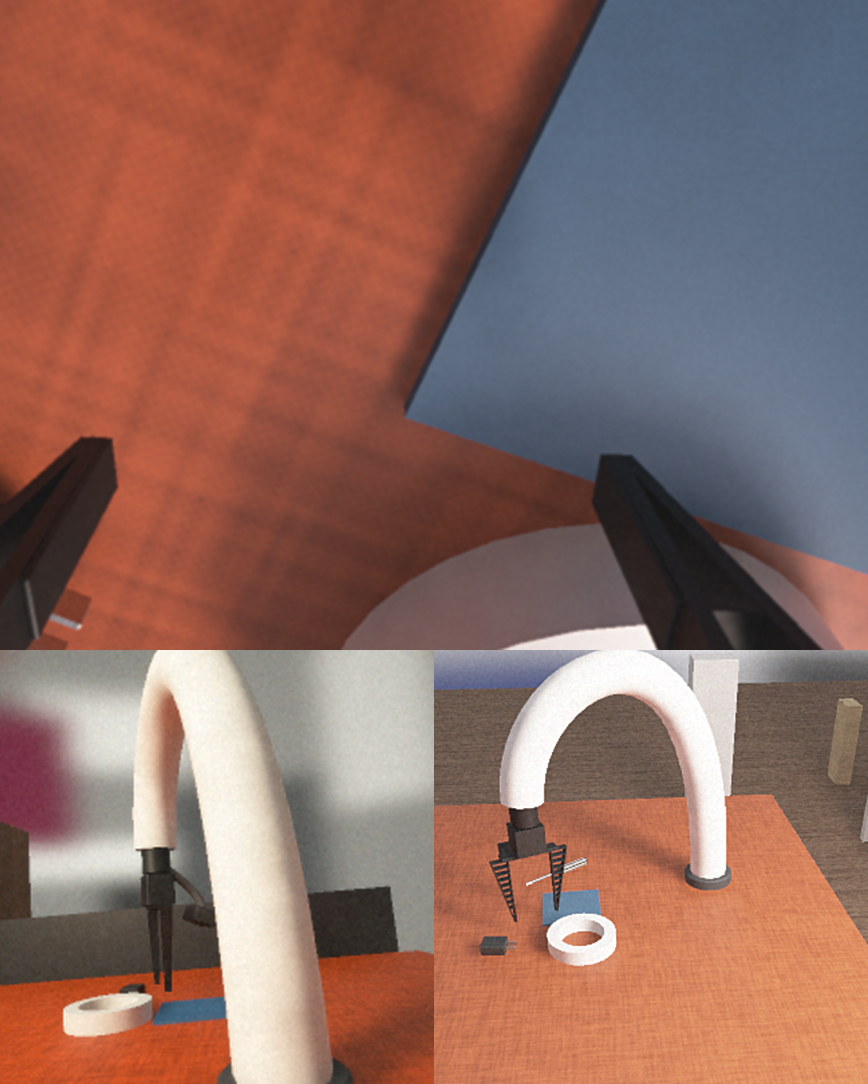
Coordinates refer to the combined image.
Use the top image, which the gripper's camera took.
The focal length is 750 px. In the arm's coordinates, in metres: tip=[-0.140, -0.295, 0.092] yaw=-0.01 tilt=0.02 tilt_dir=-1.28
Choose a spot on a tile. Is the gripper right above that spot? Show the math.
Tile: at (730, 231)
Going straight down, the gripper lands at: (357, 387)
Error right in the picture ~ 0.055 m
Error up in the picture ~ 0.031 m
Picture right, in the arm's axes = (cos(yaw), sin(yaw)) = (cos(-0.01), sin(-0.01)) = (1.000, -0.010)
Picture up, in the arm's axes = (-sin(yaw), cos(yaw)) = (0.010, 1.000)
Move = error right * picture right + error up * picture up = 0.055 * (1.000, -0.010) + 0.031 * (0.010, 1.000) = (0.055, 0.030) m
New position = tip + move = (-0.140, -0.295) + (0.055, 0.030) = (-0.085, -0.265) m
Distance to move = sqrt(0.055**2 + 0.030**2) = 0.063 m
Lined up (within 0.02 m)? 0.063 >= 0.02, so no
